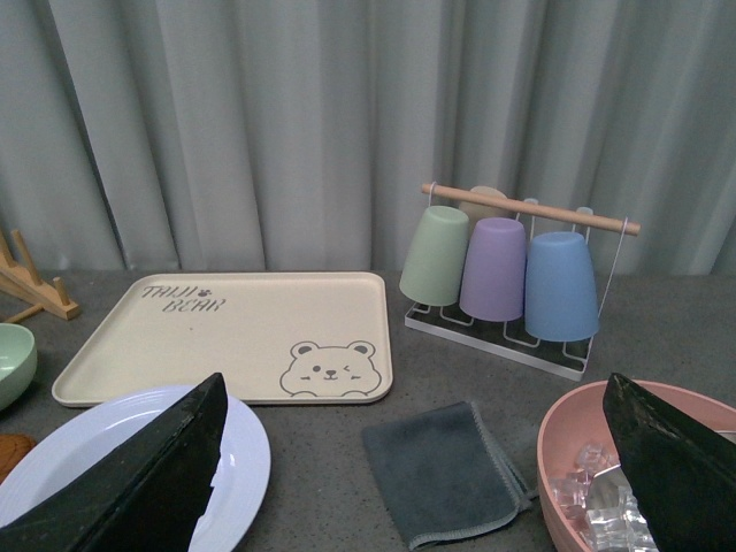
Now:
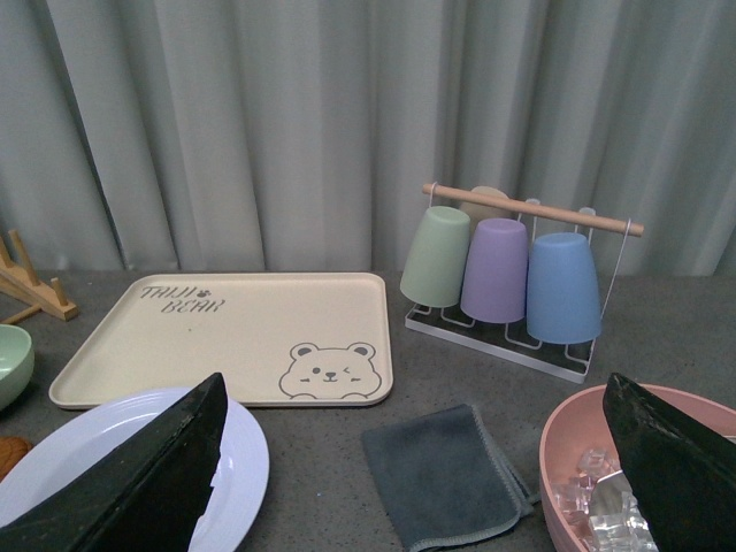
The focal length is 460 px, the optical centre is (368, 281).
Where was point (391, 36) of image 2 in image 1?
[390, 37]
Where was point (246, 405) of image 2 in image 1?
[248, 402]
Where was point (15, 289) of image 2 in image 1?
[17, 288]
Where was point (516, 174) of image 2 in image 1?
[515, 173]
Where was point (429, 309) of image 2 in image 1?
[428, 308]
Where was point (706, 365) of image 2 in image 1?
[702, 362]
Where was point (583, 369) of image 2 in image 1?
[581, 367]
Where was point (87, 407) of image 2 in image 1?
[90, 405]
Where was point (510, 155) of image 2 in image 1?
[508, 156]
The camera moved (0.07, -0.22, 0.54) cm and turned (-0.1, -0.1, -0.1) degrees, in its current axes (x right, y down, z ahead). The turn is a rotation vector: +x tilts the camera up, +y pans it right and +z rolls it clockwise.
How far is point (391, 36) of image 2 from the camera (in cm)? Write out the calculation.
Match in image 1: (390, 37)
Lens distortion: small
Without the rotation = (390, 37) rotated by (0.1, 0.1, 0.1) degrees = (391, 36)
Shift in x = 391 - 391 = 0 px, too small to triangulate
Depth by eye ≈ 60.5 cm
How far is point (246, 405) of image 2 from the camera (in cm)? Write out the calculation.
Match in image 1: (248, 402)
Lens distortion: small
Without the rotation = (248, 402) rotated by (0.1, 0.1, 0.1) degrees = (249, 401)
Shift in y = 401 - 405 = -4 px, too small to triangulate
Depth by eye ≈ 49.2 cm
